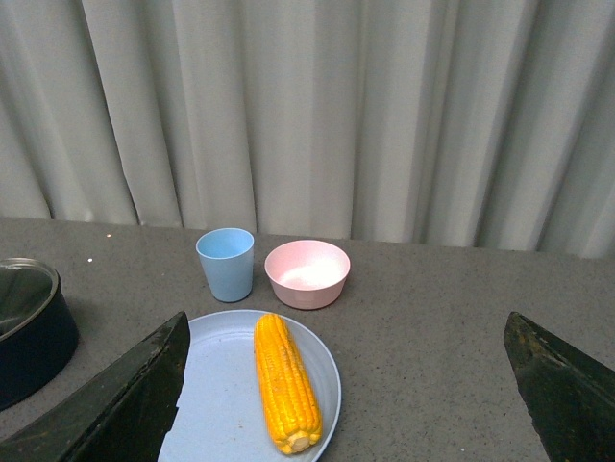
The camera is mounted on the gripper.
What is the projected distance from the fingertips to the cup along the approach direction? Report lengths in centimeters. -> Around 33.0 cm to go.
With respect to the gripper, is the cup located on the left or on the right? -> Left, that's it.
